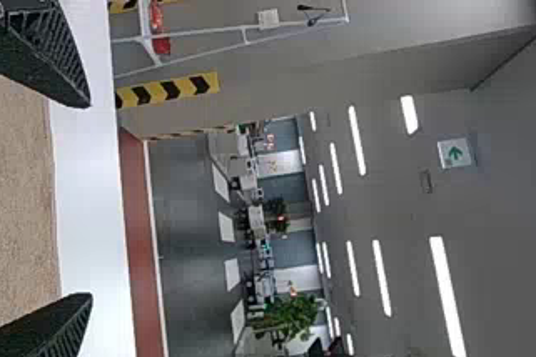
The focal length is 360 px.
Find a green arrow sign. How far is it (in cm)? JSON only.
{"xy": [455, 154], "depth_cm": 287.5}
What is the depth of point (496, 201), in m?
2.714
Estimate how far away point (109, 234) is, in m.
0.486
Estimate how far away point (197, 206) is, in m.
5.184
